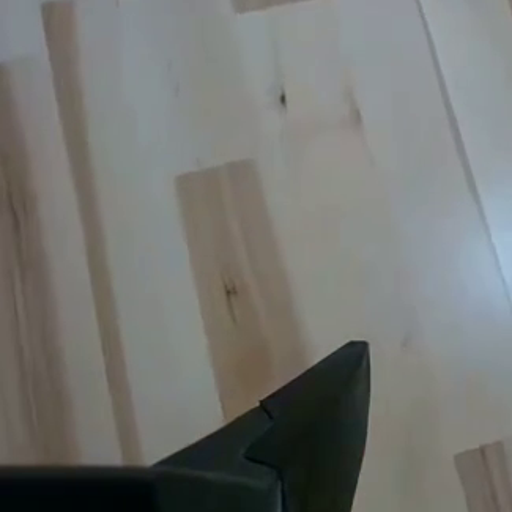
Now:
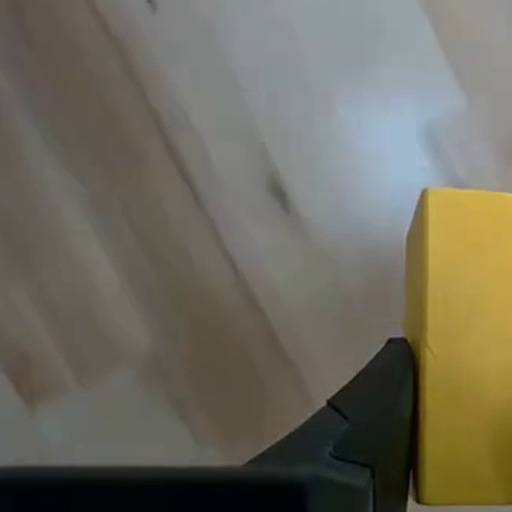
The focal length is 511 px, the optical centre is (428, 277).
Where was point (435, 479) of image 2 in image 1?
out of view
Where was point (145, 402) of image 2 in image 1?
out of view
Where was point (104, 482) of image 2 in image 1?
on the gripper
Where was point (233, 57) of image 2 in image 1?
out of view
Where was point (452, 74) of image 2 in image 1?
out of view
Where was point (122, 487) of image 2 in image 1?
on the gripper
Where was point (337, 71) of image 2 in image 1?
out of view
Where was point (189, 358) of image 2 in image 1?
out of view
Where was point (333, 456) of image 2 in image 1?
on the gripper
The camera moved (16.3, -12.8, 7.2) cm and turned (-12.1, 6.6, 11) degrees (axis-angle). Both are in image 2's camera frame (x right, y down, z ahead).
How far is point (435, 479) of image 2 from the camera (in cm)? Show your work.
Same point in image 1: out of view, so can't triangulate
Depth ≈ 8.4 cm
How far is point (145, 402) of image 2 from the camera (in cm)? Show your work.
Same point in image 1: out of view, so can't triangulate
Depth ≈ 16.6 cm
